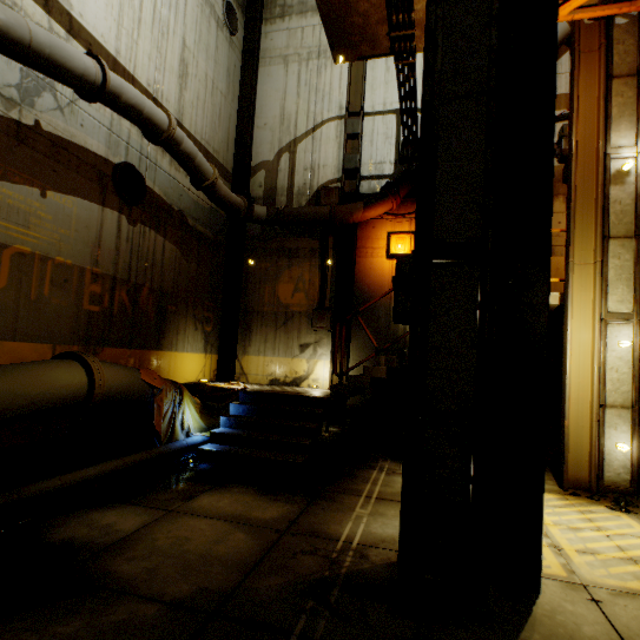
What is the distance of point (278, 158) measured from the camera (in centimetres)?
1165

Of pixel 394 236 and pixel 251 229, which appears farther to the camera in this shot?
pixel 251 229

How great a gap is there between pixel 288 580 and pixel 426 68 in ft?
16.2

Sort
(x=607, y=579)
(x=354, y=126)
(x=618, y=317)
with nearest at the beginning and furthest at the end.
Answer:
(x=607, y=579), (x=618, y=317), (x=354, y=126)

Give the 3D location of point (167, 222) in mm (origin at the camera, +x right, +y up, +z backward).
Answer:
(-3511, 2239, -9022)

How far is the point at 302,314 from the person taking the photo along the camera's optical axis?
35.5ft

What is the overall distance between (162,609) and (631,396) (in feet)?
24.5

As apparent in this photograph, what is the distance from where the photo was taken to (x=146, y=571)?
3.29 m

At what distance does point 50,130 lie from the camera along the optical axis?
6.33 metres

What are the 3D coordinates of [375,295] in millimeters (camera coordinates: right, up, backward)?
(1521, 655, -10322)

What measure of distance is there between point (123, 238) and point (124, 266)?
0.55m

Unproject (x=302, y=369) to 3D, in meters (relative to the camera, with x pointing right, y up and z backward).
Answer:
(-0.49, -1.42, -10.63)

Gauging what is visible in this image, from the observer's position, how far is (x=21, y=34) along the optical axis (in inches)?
186

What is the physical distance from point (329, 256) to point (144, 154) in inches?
196

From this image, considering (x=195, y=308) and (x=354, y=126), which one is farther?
(x=354, y=126)

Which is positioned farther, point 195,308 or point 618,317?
point 195,308

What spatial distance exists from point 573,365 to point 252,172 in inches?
392

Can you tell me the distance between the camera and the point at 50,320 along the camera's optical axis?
631cm

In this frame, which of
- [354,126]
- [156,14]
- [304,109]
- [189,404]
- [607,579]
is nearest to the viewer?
[607,579]

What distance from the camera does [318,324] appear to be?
34.3 feet

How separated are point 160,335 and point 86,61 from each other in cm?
513

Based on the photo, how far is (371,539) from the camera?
4.07 m

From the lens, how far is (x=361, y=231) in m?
10.7
